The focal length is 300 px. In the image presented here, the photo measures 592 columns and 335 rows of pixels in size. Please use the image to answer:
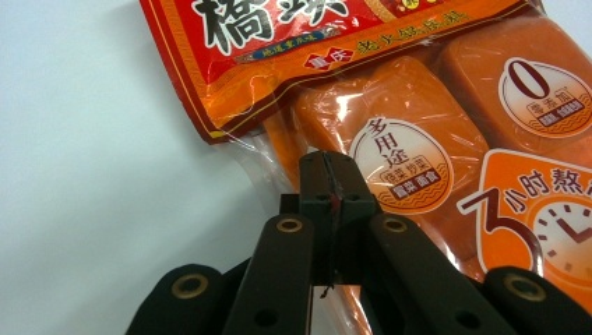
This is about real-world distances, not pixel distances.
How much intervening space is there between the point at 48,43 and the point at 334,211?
0.488 feet

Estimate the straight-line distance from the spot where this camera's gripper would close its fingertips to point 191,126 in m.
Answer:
0.06

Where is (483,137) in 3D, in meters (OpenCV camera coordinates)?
(0.062, -0.010, 0.100)

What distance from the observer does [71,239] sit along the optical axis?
0.10m

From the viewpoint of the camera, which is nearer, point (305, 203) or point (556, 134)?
point (305, 203)

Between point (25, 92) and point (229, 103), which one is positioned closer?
point (229, 103)

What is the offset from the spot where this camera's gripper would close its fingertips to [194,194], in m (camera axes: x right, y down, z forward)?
(-0.048, 0.003, 0.001)

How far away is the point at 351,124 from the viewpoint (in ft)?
0.33

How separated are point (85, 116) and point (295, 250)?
111mm

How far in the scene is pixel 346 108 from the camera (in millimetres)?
103

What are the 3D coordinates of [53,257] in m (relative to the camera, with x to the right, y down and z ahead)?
(-0.083, 0.031, 0.103)

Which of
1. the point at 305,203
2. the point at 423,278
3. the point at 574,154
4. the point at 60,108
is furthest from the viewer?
the point at 60,108

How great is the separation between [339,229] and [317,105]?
0.04m

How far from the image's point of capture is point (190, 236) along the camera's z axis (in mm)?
109

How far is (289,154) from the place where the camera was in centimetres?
10.2

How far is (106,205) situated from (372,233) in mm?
96

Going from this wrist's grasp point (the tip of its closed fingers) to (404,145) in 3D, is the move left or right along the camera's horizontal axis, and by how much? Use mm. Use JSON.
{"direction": "right", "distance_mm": 25}

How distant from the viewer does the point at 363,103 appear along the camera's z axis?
0.10 metres

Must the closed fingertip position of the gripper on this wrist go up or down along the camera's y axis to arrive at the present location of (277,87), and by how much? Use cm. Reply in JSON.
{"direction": "up", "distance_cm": 3.6}

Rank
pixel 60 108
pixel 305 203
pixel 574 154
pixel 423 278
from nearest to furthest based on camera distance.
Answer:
pixel 423 278
pixel 305 203
pixel 574 154
pixel 60 108

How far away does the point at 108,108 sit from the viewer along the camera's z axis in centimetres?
12.5

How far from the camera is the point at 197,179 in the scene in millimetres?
117

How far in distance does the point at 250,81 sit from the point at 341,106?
33 millimetres

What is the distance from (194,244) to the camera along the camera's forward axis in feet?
0.36

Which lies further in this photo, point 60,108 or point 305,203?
point 60,108

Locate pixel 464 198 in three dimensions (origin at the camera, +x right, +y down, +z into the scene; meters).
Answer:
(0.051, 0.009, 0.092)

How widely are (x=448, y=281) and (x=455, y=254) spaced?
3.8cm
